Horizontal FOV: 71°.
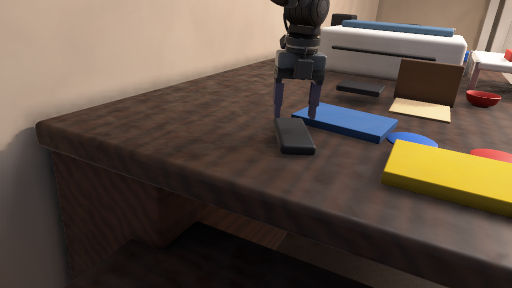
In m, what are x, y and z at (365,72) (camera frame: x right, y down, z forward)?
(0.453, -0.296, 1.475)

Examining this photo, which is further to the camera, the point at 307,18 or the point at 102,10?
the point at 102,10

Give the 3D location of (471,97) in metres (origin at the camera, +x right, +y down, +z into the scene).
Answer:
(0.687, -0.148, 1.137)

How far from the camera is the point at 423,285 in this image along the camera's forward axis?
1468mm

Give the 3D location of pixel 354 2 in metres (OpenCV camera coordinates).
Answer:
(0.891, -1.281, 3.228)

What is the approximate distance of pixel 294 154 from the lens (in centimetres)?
69.1

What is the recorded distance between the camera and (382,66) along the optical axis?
4.717ft

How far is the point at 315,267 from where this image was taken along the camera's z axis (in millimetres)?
739

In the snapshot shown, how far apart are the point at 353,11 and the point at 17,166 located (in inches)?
123.26

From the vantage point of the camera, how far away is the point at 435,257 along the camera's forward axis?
0.457 metres

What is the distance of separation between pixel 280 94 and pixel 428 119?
1.606ft

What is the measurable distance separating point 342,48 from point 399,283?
0.983 meters

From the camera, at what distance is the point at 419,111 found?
102.0 centimetres

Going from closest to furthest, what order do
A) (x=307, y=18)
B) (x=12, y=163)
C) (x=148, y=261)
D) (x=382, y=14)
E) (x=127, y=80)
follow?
(x=307, y=18)
(x=148, y=261)
(x=12, y=163)
(x=127, y=80)
(x=382, y=14)

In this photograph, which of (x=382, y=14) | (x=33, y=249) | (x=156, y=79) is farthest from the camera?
(x=382, y=14)

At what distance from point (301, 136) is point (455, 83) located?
645 mm

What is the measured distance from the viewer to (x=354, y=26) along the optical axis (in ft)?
5.243

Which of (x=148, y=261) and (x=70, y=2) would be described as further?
(x=70, y=2)

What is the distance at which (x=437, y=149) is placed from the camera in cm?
70.4

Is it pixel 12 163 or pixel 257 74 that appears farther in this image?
pixel 257 74

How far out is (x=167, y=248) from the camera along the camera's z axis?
76.3cm

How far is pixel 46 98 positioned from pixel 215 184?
1.623 feet

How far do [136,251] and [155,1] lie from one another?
2.318 ft
